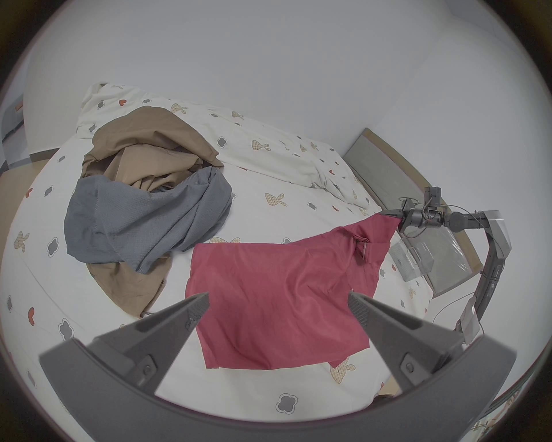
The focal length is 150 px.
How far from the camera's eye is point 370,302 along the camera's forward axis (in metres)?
0.069

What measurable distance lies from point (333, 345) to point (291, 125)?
3.950 feet

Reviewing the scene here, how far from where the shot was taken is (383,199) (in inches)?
42.19

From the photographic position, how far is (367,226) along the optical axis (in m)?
0.390

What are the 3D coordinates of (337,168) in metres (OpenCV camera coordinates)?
(0.415, -0.364, 0.943)

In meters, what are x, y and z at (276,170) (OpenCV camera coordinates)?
(0.002, -0.220, 0.616)

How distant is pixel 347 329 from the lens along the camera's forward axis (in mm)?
268

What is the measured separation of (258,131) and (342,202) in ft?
1.984

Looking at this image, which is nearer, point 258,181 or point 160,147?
point 160,147

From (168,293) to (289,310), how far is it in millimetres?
235

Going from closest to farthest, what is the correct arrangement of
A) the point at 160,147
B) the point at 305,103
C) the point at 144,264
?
the point at 144,264
the point at 160,147
the point at 305,103

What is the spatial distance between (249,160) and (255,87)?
1.854ft

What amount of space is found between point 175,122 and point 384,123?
1.713 meters

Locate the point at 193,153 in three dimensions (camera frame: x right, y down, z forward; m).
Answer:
(-0.195, -0.159, 0.303)

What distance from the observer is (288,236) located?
1.460 ft

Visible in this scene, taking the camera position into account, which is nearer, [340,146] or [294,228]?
[294,228]

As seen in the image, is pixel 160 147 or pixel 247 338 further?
pixel 160 147

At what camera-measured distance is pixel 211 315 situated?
0.217 m

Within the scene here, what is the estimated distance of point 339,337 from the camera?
0.833ft

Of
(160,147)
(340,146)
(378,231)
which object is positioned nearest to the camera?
(160,147)

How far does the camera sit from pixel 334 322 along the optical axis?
10.93 inches

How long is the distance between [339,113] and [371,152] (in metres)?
0.454

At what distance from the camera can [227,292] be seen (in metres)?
0.252
